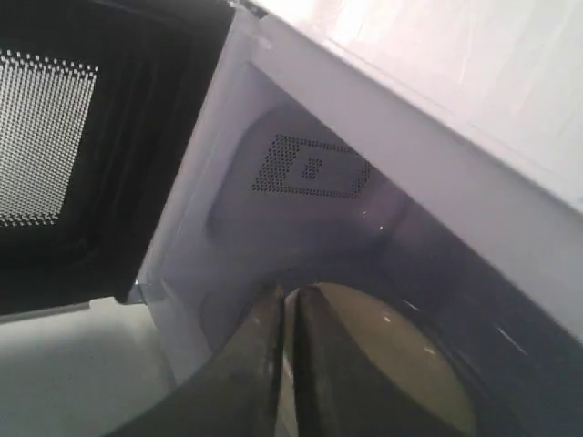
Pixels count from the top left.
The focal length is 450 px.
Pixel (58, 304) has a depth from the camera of 33 cm.
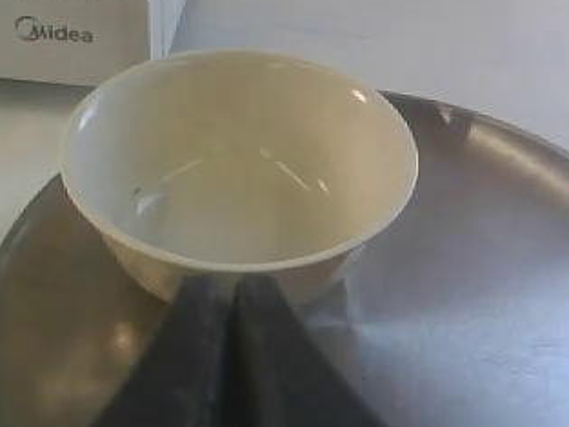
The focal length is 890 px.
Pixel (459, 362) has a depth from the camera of 32 cm.
